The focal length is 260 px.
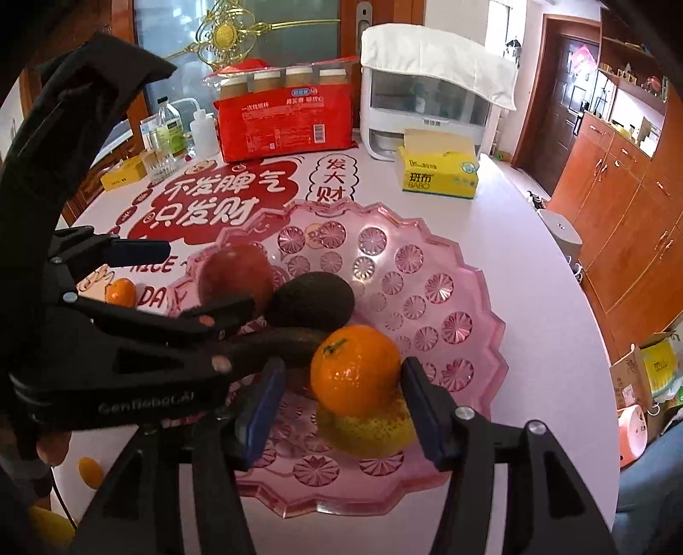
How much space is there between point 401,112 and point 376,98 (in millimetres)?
52

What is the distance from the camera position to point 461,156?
366mm

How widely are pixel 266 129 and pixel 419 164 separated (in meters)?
0.31

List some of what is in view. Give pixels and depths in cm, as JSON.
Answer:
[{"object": "white countertop appliance", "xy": [427, 97], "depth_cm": 35.8}, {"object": "round table", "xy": [534, 273], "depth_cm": 30.1}, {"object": "yellow tissue box", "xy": [437, 170], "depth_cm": 36.6}]

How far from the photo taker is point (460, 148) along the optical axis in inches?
14.49

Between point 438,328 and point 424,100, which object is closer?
point 438,328

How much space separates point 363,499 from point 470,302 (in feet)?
0.56

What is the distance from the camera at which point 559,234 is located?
0.89 m

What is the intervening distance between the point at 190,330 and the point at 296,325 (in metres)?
0.12

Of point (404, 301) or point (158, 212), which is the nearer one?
point (404, 301)

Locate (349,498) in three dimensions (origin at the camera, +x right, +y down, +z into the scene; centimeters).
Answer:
(0.4, 11.3, 11.2)

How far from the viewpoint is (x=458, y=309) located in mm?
208

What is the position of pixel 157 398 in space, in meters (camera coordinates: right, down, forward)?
(-0.060, 0.034, 0.065)

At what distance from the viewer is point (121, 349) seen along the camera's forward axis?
0.06 metres

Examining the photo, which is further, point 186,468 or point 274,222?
point 274,222

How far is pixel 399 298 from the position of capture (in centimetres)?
24.9

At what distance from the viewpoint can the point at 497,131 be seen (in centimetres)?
221.2

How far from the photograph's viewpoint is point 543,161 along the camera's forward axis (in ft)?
6.29
